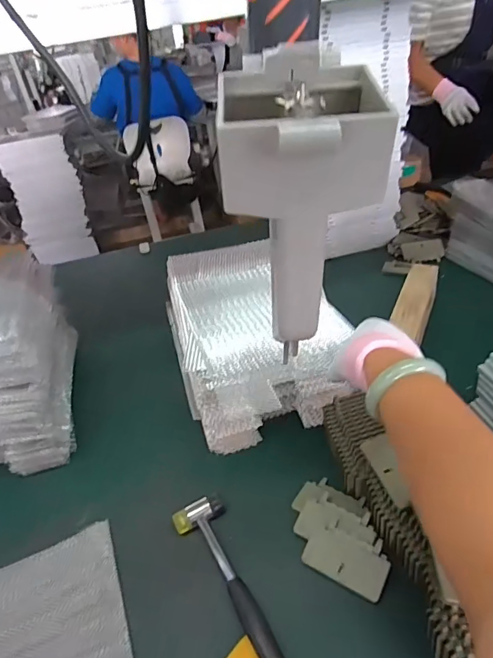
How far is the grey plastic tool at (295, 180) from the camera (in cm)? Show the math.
Edges: (267, 52), (293, 356)
Real span across the view ≈ 12.9 cm
Span in the image = √((293 - 267)² + (356 - 52)²) = 305 px
Focal length ≈ 460 px
Depth = focal length × real span / span in the image = 460 × 12.9 / 305 = 19.5 cm
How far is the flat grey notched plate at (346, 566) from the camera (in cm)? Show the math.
Edges: (308, 539), (385, 583)
Real span across the view ≈ 9.3 cm
Span in the image = √((385 - 308)² + (583 - 539)²) = 89 px
Depth = focal length × real span / span in the image = 460 × 9.3 / 89 = 48.1 cm
